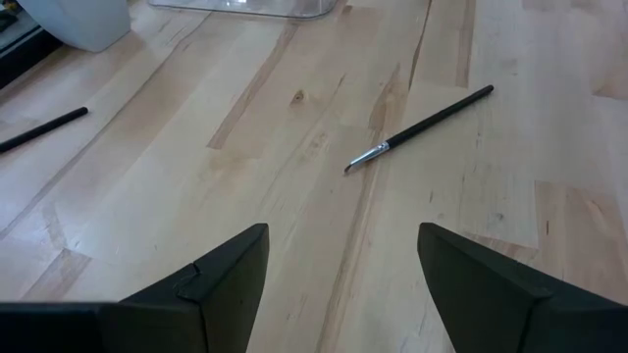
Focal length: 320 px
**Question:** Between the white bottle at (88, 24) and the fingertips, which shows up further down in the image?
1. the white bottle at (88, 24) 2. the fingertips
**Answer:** 2.

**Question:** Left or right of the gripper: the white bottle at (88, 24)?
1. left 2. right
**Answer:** 1.

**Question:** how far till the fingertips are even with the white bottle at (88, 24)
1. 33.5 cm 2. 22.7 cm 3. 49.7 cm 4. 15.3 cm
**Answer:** 2.

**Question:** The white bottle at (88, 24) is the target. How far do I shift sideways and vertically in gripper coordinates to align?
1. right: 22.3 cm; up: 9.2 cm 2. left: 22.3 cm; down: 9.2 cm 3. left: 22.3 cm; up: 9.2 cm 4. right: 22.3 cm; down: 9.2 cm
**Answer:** 3.

